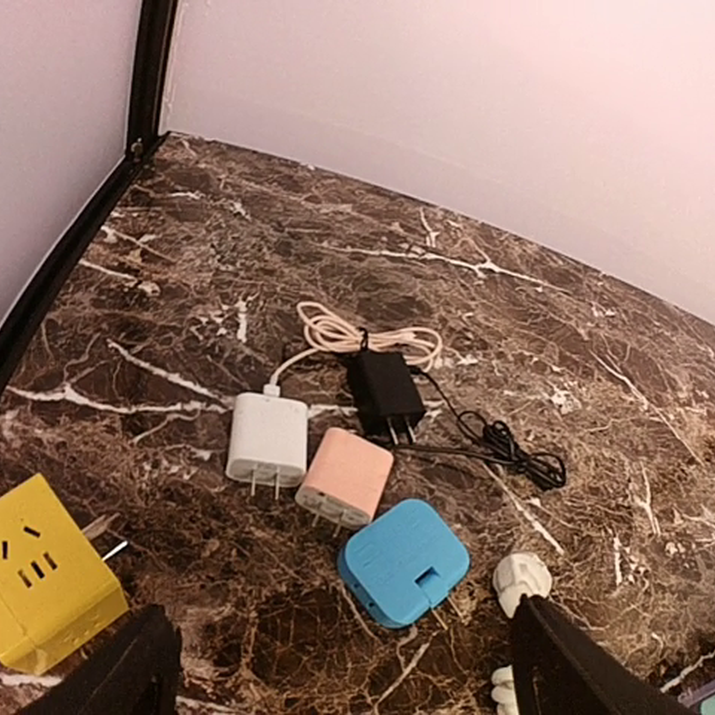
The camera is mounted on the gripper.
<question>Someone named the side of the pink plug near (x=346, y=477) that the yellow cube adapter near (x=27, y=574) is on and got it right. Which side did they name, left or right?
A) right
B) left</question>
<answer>B</answer>
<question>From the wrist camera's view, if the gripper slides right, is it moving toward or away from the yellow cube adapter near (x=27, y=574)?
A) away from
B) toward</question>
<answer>A</answer>
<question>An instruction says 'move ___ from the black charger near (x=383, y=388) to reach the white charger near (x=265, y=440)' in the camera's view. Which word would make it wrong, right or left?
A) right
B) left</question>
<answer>A</answer>
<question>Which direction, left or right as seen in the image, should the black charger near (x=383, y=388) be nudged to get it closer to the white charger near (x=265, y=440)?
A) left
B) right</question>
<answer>A</answer>
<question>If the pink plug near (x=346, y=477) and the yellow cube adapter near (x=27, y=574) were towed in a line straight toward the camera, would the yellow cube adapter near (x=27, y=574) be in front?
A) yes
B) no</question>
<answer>A</answer>
